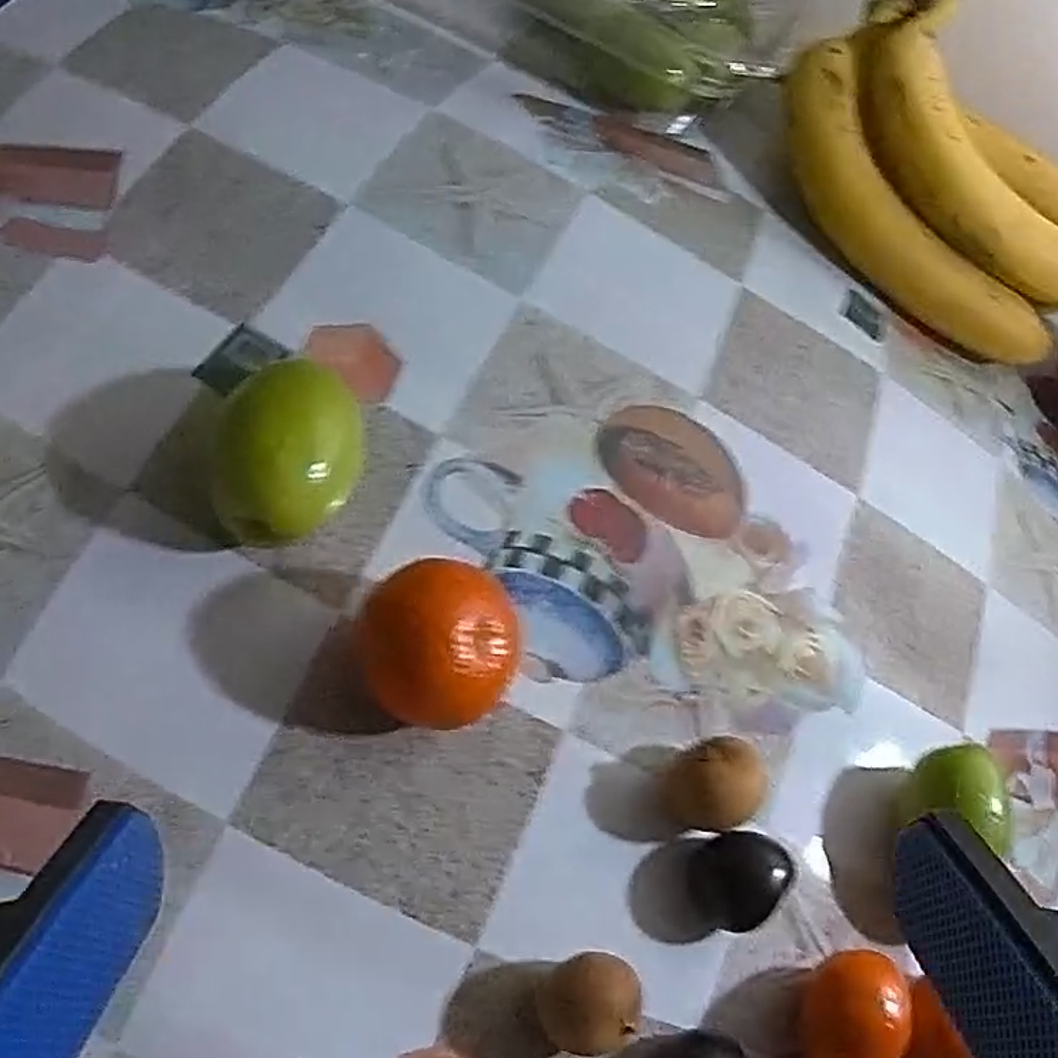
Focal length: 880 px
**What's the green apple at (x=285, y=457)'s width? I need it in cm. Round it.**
roughly 4 cm

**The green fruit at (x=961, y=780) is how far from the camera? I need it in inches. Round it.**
Roughly 9 in.

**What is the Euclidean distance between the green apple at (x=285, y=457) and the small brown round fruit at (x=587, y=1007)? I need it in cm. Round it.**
Around 15 cm, point to point.

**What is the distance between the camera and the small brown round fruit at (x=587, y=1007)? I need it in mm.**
Roughly 182 mm from the viewpoint.

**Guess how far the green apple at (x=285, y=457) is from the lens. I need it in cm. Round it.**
Maybe 20 cm.

